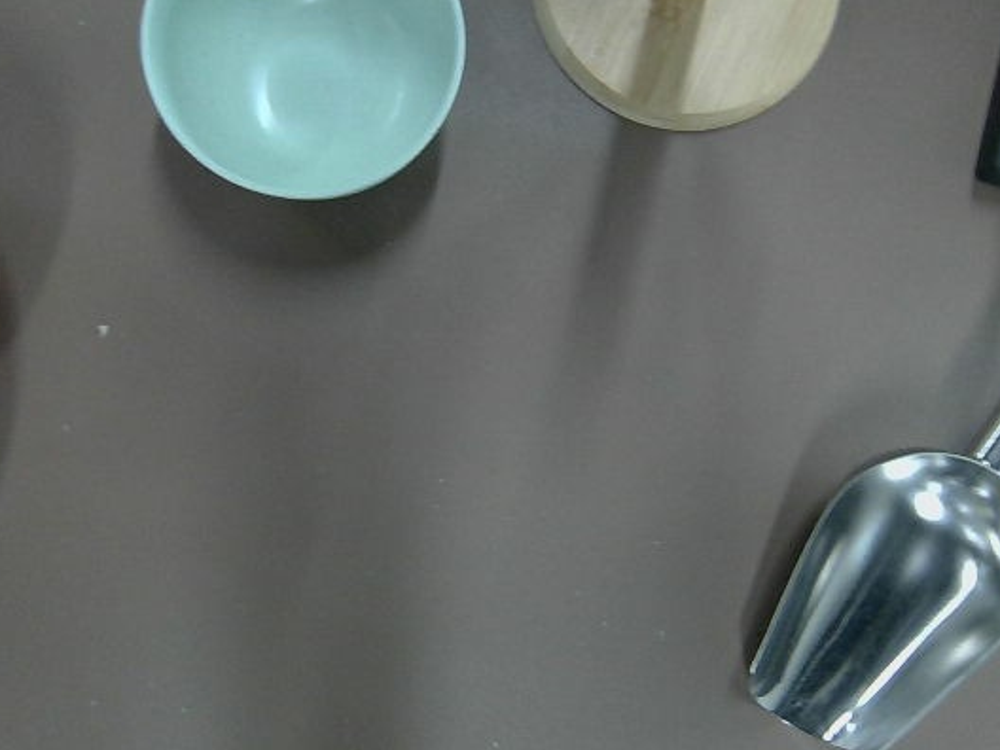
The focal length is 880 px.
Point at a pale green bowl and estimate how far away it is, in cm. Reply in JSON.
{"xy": [302, 31], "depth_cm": 41.6}
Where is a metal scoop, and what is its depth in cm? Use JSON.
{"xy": [921, 571], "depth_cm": 39.3}
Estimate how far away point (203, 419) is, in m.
0.414
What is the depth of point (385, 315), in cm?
41.9
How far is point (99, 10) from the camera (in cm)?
42.4
